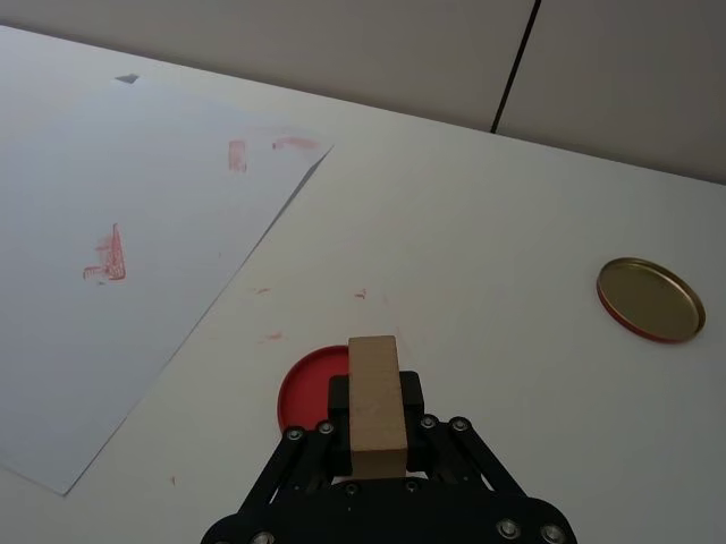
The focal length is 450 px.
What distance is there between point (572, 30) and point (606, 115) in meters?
0.080

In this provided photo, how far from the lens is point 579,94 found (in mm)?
365

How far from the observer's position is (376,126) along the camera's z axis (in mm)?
391

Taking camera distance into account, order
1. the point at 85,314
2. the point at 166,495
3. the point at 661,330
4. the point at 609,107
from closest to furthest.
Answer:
the point at 166,495, the point at 85,314, the point at 661,330, the point at 609,107

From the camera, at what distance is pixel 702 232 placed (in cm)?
34.3

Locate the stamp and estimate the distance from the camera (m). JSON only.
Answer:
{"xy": [377, 392], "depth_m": 0.154}

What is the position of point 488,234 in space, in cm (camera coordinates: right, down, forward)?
(9.1, -2.8, 32.0)

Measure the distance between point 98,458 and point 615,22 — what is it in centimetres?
42.0

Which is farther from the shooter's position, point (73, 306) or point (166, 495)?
point (73, 306)

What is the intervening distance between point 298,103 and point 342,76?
47 millimetres

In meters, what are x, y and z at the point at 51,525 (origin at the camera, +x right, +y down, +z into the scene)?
(-0.125, 0.103, 0.179)

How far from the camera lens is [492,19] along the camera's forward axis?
1.114 ft

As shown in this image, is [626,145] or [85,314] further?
[626,145]

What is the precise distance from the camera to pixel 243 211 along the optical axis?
31.1 centimetres

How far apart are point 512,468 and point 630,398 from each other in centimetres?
8.6

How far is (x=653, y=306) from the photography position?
0.936ft

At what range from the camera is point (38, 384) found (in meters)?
0.218

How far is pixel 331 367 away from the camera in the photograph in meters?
0.235

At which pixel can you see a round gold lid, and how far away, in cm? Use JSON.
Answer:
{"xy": [650, 299], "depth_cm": 28.9}
